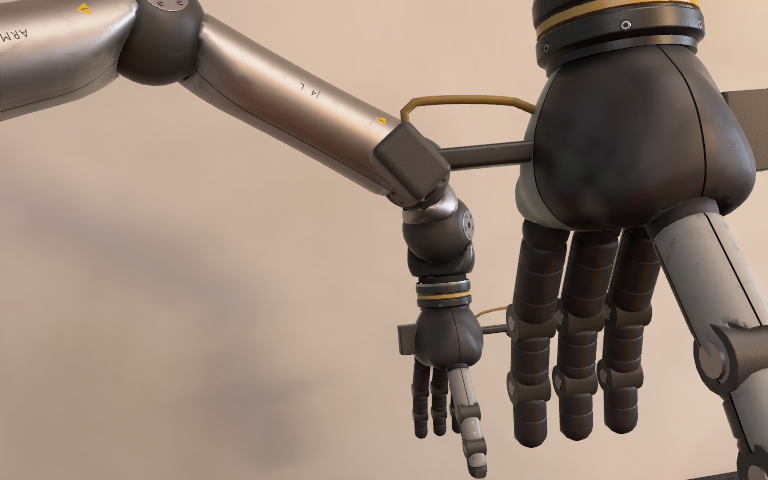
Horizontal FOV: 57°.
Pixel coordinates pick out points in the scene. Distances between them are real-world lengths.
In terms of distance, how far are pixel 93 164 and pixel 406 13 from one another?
1.813 feet

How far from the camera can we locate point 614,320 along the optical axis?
319 mm

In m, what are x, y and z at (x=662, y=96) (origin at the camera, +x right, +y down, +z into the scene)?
(0.088, -0.046, 0.223)

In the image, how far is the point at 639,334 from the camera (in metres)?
0.322

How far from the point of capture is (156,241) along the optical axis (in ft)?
3.582

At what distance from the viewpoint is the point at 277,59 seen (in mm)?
653

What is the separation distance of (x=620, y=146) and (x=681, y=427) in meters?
1.154

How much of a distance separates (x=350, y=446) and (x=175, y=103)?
61.2 cm

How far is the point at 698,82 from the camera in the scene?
226 mm

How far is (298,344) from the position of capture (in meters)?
1.125

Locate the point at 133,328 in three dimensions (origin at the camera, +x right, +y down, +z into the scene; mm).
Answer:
(-386, 136, 1085)

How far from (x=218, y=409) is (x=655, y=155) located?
0.993 meters

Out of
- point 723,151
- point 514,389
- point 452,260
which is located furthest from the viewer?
point 452,260

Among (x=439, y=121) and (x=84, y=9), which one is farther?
(x=439, y=121)

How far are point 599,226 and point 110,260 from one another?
96.8cm

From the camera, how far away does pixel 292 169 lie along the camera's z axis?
1.127 m

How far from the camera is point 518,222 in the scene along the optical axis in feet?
3.891

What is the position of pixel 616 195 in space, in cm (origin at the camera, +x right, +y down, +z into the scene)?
(7.5, -1.4, 22.6)

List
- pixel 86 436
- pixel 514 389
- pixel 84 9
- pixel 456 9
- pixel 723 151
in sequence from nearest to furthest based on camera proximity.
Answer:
1. pixel 723 151
2. pixel 514 389
3. pixel 84 9
4. pixel 86 436
5. pixel 456 9

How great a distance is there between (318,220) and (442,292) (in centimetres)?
43.7

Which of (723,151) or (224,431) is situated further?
(224,431)

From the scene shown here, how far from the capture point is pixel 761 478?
7.55 inches

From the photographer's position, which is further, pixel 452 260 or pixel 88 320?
pixel 88 320
